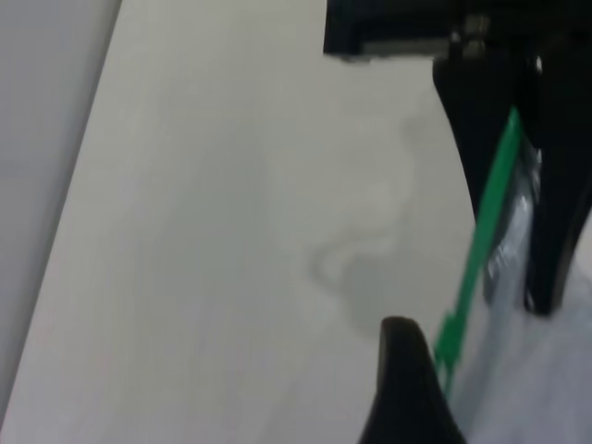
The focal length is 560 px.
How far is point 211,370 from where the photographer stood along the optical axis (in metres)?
0.368

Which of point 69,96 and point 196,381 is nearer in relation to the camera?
point 196,381

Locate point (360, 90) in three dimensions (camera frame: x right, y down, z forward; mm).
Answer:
(47, -111, 456)

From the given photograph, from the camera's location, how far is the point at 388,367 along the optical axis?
3.99 inches

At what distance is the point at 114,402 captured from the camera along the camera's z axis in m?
0.368

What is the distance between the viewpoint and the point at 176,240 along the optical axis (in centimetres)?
42.0

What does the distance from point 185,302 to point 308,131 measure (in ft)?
0.533

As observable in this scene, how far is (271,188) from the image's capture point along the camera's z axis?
42.7 cm

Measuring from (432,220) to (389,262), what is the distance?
0.042m

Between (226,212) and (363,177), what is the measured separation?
106mm

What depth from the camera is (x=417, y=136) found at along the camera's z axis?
425 millimetres

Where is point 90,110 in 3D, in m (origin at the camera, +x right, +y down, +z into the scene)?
(-0.190, -0.106, 0.513)

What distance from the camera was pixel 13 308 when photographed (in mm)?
435

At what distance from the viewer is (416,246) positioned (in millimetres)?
384

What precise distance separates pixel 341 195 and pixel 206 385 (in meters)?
0.161

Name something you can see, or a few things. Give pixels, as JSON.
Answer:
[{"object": "green zipper", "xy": [489, 203]}]
